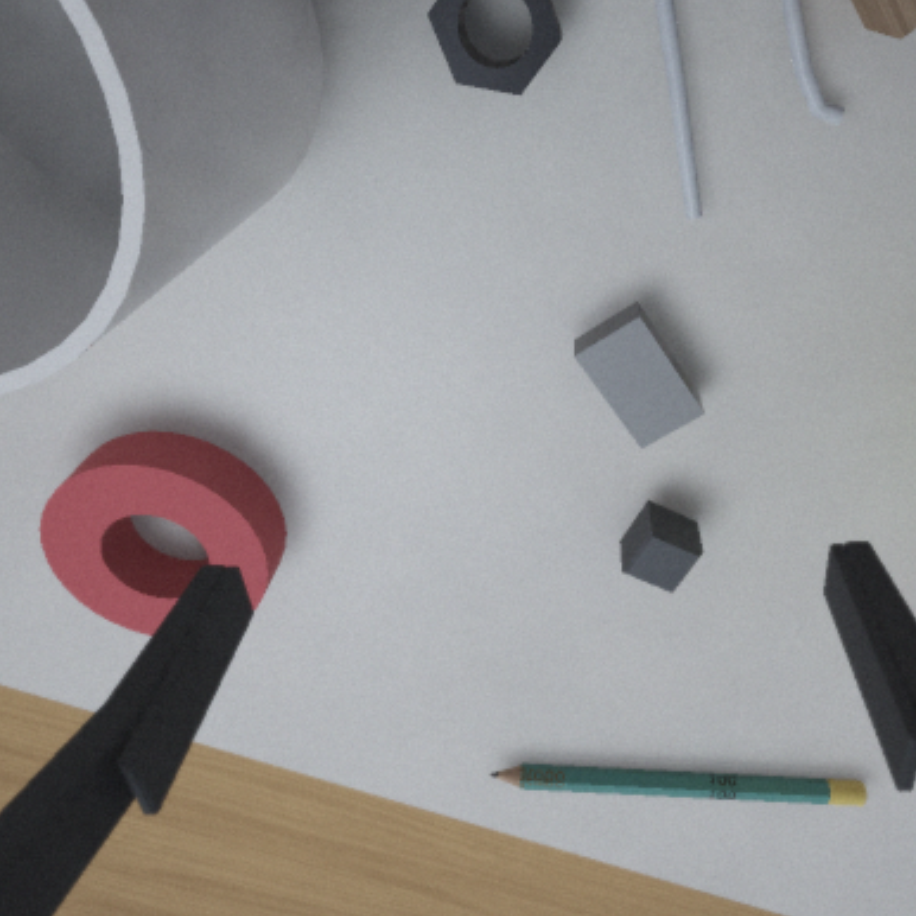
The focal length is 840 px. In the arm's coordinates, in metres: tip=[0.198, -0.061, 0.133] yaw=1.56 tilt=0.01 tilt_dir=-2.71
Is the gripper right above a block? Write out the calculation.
Block: at (639, 376)
Where the gripper would land: (556, 282)
Error right in the image ≈ 0.021 m
Error up in the image ≈ -0.024 m
Image right, in the arm's axes = (cos(yaw), sin(yaw)) = (cos(1.56), sin(1.56)) = (0.011, 1.000)
Image up, in the arm's axes = (-sin(yaw), cos(yaw)) = (-1.000, 0.011)
Move = error right * image right + error up * image up = 0.021 * (0.011, 1.000) + (-0.024) * (-1.000, 0.011) = (0.024, 0.021) m
Target = tip + move = (0.198, -0.061) + (0.024, 0.021) = (0.222, -0.040) m
Distance to move = sqrt(0.024^2 + 0.021^2) = 0.032 m
Lined up (within 0.02 m)? 0.032 >= 0.02, so no
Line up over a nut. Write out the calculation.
Nut: at (456, 34)
Where the gripper would land: (556, 282)
Error right in the image ≈ -0.018 m
Error up in the image ≈ 0.063 m
Image right, in the arm's axes = (cos(yaw), sin(yaw)) = (cos(1.56), sin(1.56)) = (0.011, 1.000)
Image up, in the arm's axes = (-sin(yaw), cos(yaw)) = (-1.000, 0.011)
Move = error right * image right + error up * image up = -0.018 * (0.011, 1.000) + 0.063 * (-1.000, 0.011) = (-0.063, -0.017) m
Target = tip + move = (0.198, -0.061) + (-0.063, -0.017) = (0.135, -0.078) m
Distance to move = sqrt((-0.063)^2 + (-0.017)^2) = 0.065 m
Lined up to begin with (within 0.02 m)? 0.065 >= 0.02, so no
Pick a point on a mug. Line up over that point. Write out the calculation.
Mug: at (17, 112)
Where the gripper would land: (556, 282)
Error right in the image ≈ -0.127 m
Error up in the image ≈ 0.051 m
Image right, in the arm's axes = (cos(yaw), sin(yaw)) = (cos(1.56), sin(1.56)) = (0.011, 1.000)
Image up, in the arm's axes = (-sin(yaw), cos(yaw)) = (-1.000, 0.011)
Move = error right * image right + error up * image up = -0.127 * (0.011, 1.000) + 0.051 * (-1.000, 0.011) = (-0.052, -0.126) m
Target = tip + move = (0.198, -0.061) + (-0.052, -0.126) = (0.146, -0.187) m
Distance to move = sqrt((-0.052)^2 + (-0.126)^2) = 0.136 m
Lined up to begin with (within 0.02 m)? 0.136 >= 0.02, so no
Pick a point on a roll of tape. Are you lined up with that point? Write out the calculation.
Roll of tape: at (169, 490)
Where the gripper would land: (556, 282)
Error right in the image ≈ -0.113 m
Error up in the image ≈ -0.049 m
Image right, in the arm's axes = (cos(yaw), sin(yaw)) = (cos(1.56), sin(1.56)) = (0.011, 1.000)
Image up, in the arm's axes = (-sin(yaw), cos(yaw)) = (-1.000, 0.011)
Move = error right * image right + error up * image up = -0.113 * (0.011, 1.000) + (-0.049) * (-1.000, 0.011) = (0.048, -0.114) m
Target = tip + move = (0.198, -0.061) + (0.048, -0.114) = (0.246, -0.175) m
Distance to move = sqrt(0.048^2 + (-0.114)^2) = 0.124 m
Lined up (within 0.02 m)? 0.124 >= 0.02, so no
